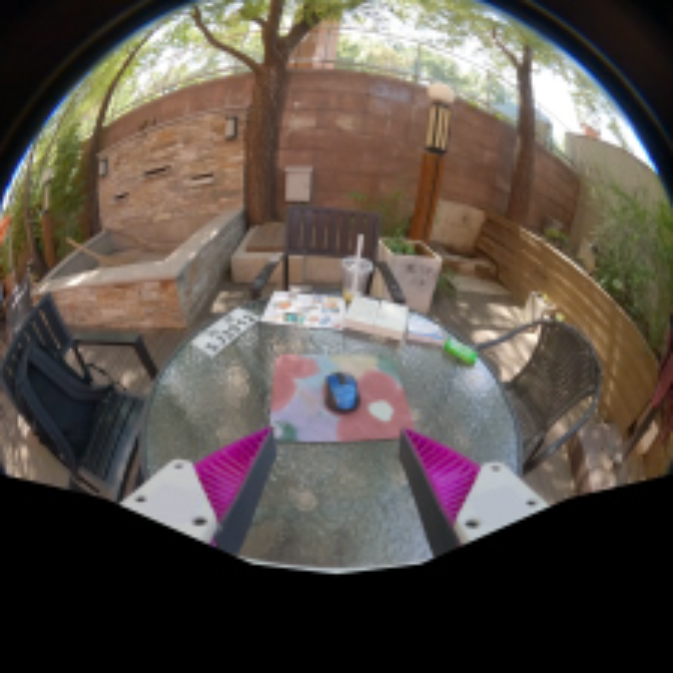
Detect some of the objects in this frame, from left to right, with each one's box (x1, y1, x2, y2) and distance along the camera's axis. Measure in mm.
- patio chair: [252, 207, 406, 303], 1268 mm
- sticker sheet: [261, 291, 346, 330], 700 mm
- floral mouse pad: [270, 355, 412, 442], 449 mm
- blue computer mouse: [324, 373, 361, 415], 455 mm
- clear plastic cup: [343, 255, 373, 303], 683 mm
- open book: [343, 297, 409, 340], 657 mm
- stone planter: [373, 240, 442, 312], 1819 mm
- lamp post: [409, 84, 454, 243], 1906 mm
- green marker: [445, 336, 478, 367], 608 mm

